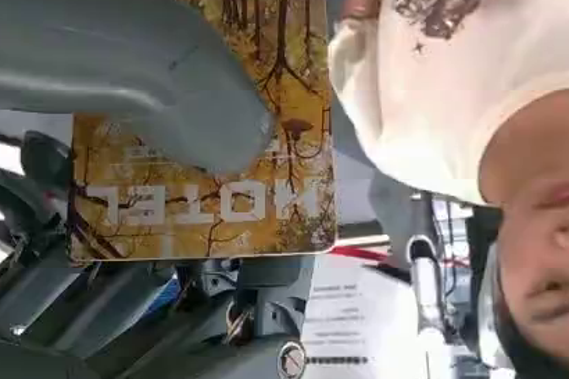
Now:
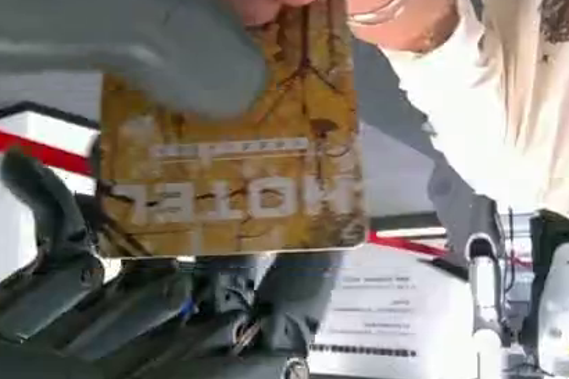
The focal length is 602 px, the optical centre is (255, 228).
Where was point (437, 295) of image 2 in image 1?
[384, 300]
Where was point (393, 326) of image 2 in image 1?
[344, 335]
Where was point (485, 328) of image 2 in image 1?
[429, 326]
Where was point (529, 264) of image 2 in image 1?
[468, 265]
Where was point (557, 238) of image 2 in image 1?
[489, 236]
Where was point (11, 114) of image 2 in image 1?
out of view
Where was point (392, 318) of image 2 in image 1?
[342, 327]
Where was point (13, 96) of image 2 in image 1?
out of view
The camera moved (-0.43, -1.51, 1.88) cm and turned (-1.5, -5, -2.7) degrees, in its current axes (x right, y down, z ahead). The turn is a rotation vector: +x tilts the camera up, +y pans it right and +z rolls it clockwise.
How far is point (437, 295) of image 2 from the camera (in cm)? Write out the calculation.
Same point in image 1: (384, 300)
Lens distortion: small
With the camera's turn undone = (384, 300) rotated by (1.5, 5, 2.7) degrees = (436, 293)
Disparity in y = 293 - 295 = -2 px, too small to triangulate
Estimated depth ~ 701.8 cm
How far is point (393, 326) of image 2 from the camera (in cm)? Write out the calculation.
Same point in image 1: (344, 335)
Lens distortion: small
With the camera's turn undone = (344, 335) rotated by (1.5, 5, 2.7) degrees = (393, 326)
Disparity in x = 393 - 393 = 0 px, too small to triangulate
Estimated depth ~ 725.8 cm
